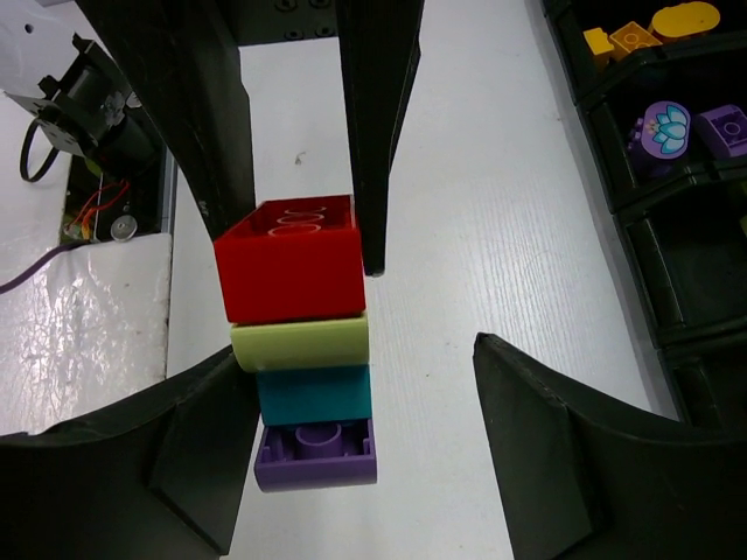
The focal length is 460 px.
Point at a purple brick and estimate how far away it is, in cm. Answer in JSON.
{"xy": [312, 455], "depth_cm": 12.4}
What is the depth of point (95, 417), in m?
0.081
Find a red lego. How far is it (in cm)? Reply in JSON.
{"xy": [288, 259], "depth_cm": 10.1}
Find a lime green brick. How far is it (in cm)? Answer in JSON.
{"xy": [305, 344], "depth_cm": 10.8}
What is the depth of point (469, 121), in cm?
48.3
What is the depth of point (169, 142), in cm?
10.8
